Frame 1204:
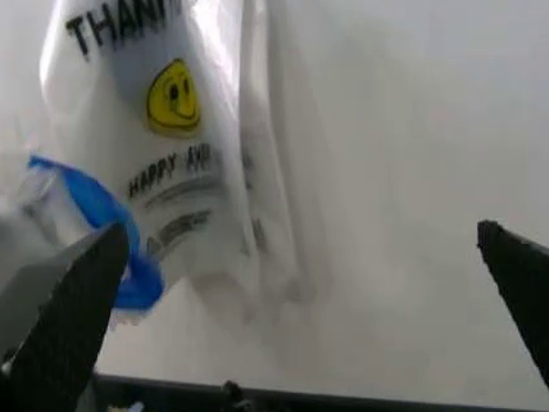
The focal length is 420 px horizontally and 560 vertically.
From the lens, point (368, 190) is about 17.6 inches away.
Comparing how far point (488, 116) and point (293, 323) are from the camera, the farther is point (293, 323).
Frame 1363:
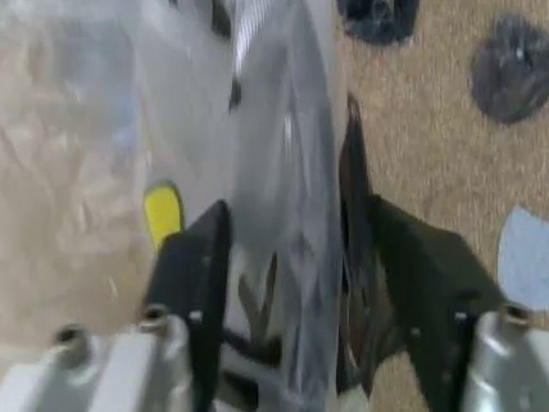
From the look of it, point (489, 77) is 12.8 inches from the camera.
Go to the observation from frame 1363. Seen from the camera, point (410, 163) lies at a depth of 13.3 inches.
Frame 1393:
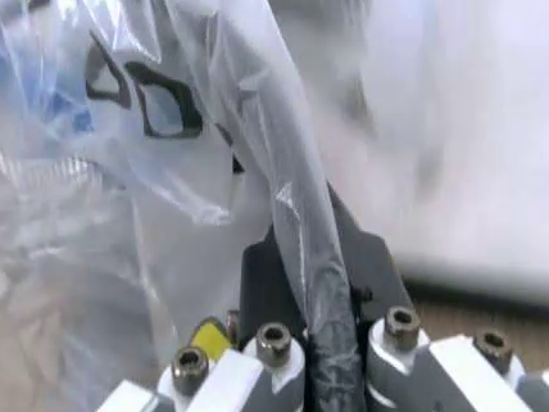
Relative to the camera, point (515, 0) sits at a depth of 12.6 inches.
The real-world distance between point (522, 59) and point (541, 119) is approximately 2.0 inches.
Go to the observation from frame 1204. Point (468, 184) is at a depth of 16.0 inches.
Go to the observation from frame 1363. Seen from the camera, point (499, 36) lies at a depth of 12.8 inches.
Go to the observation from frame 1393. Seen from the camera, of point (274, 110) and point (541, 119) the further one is point (541, 119).
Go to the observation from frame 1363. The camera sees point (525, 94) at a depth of 12.5 inches.
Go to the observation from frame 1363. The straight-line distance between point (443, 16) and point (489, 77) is 2.1 inches.
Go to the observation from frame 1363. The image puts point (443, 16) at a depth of 13.4 inches.
